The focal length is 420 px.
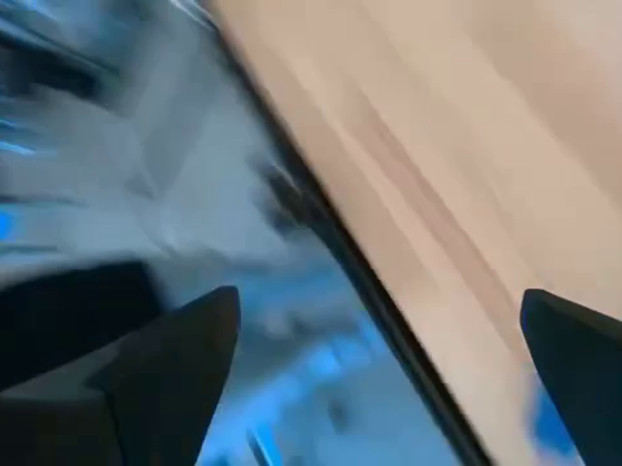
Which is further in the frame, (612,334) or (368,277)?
(368,277)

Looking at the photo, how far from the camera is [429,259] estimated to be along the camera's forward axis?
351 millimetres

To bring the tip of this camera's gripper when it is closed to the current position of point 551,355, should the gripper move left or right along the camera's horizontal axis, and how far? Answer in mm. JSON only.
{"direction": "right", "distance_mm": 33}

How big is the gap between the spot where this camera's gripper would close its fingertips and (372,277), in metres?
0.293

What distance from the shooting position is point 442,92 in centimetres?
33.5

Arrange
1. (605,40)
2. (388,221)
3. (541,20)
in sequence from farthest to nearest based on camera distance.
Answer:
(388,221) > (541,20) > (605,40)

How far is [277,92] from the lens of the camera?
0.490 m

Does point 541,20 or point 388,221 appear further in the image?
point 388,221

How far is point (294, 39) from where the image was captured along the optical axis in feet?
1.518

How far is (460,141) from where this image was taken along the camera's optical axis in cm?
32.4

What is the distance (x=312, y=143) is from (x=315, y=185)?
4.6cm

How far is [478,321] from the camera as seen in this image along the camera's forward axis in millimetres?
320

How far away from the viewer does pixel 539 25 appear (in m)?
0.278

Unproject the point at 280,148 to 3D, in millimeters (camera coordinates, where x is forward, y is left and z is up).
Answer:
(490, 34, 99)

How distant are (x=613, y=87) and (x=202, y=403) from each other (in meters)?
0.296

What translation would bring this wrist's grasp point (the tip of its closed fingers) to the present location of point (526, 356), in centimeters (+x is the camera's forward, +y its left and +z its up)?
(18.6, -13.9, -7.3)

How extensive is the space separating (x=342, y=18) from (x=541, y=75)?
0.695 ft

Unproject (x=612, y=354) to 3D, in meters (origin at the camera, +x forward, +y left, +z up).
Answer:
(0.069, -0.053, -0.021)

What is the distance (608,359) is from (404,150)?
12.21 inches

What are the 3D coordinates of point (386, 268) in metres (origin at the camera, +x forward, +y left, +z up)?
(0.383, -0.071, -0.033)

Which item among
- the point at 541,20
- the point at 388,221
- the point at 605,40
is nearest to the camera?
the point at 605,40

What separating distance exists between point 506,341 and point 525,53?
21.2 centimetres

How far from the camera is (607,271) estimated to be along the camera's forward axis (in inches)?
9.98

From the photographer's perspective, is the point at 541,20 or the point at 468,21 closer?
the point at 541,20

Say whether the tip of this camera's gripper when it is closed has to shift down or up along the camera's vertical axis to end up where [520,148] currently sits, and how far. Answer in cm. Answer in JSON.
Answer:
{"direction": "up", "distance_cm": 8.0}

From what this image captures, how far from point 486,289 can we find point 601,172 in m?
0.115

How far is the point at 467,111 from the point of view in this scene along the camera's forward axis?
32.0 centimetres
